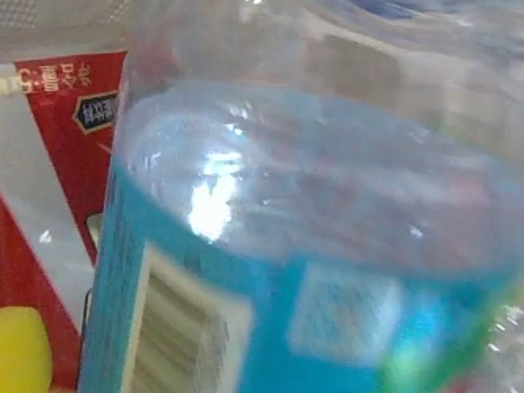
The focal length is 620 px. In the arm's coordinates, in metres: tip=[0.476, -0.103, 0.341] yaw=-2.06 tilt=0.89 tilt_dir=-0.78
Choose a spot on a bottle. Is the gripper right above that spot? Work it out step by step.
Bottle: at (295, 343)
Spot straight below the gripper: (169, 355)
Gap right in the picture: about -0.012 m (measured parallel to the ground, though from here the point appears right of the landing spot)
Gap up in the picture: about -0.001 m
Picture right, in the arm's axes = (cos(yaw), sin(yaw)) = (cos(-2.06), sin(-2.06)) = (-0.470, -0.883)
Picture up, in the arm's axes = (-sin(yaw), cos(yaw)) = (0.883, -0.470)
Move = gap right * picture right + gap up * picture up = -0.012 * (-0.470, -0.883) + (-0.001) * (0.883, -0.470) = (0.005, 0.011) m
Goal = tip + move = (0.476, -0.103) + (0.005, 0.011) = (0.481, -0.092) m
Distance to move = sqrt(0.005^2 + 0.011^2) = 0.012 m
Lined up (within 0.02 m)? 0.012 < 0.02, so yes
